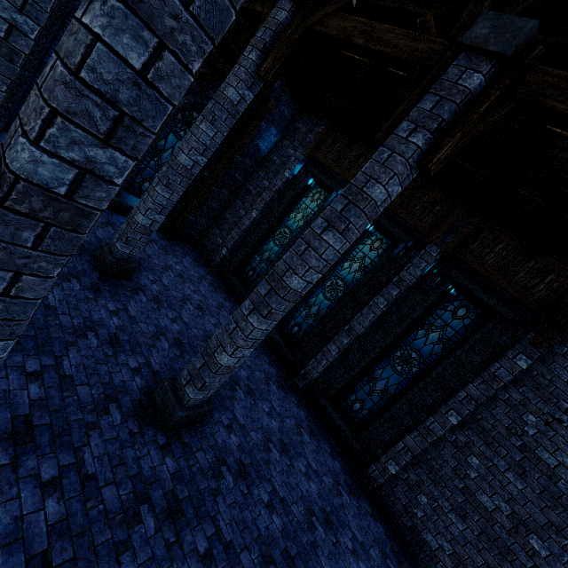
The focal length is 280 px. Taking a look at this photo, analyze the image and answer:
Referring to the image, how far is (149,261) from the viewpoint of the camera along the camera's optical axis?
8688mm

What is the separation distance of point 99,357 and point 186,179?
3986mm

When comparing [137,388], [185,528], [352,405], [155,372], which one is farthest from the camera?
[352,405]

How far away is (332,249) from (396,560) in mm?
6951

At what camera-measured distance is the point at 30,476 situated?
10.2ft

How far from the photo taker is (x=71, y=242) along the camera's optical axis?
189 cm

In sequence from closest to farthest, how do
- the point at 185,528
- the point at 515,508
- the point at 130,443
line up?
the point at 185,528
the point at 130,443
the point at 515,508

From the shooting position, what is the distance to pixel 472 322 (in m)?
7.24

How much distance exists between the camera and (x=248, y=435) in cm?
589

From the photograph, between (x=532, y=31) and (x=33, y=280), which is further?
(x=532, y=31)

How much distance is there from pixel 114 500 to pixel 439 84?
654cm

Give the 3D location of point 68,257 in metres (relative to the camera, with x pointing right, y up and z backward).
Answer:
(-1.49, 0.18, -1.97)

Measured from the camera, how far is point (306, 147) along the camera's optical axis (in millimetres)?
10492

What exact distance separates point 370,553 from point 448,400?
3581 mm

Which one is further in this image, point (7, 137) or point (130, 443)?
point (130, 443)

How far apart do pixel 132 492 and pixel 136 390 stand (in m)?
1.58

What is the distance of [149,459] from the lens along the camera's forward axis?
413 cm

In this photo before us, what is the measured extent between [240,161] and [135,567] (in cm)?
1122

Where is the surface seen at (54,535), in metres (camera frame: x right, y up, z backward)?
(-2.34, -2.56, -2.89)

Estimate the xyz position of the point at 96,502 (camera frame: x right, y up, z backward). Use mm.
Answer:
(-2200, -2564, -3328)

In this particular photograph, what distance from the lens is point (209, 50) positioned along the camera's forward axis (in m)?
1.64

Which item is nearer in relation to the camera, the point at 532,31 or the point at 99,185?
the point at 99,185

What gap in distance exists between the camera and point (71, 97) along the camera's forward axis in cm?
142
